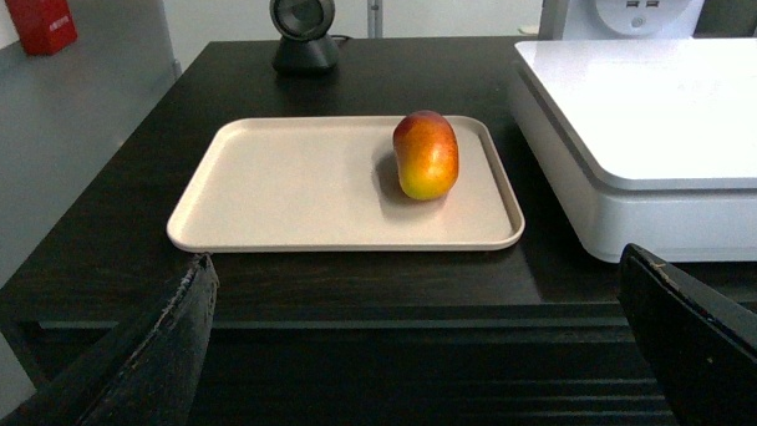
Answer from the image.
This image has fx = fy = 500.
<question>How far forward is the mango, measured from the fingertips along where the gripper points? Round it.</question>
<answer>~32 cm</answer>
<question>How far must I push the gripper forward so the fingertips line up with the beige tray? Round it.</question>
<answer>~33 cm</answer>
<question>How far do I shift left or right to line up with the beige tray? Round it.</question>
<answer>10 cm left</answer>
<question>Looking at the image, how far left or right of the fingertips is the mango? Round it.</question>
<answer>4 cm right</answer>
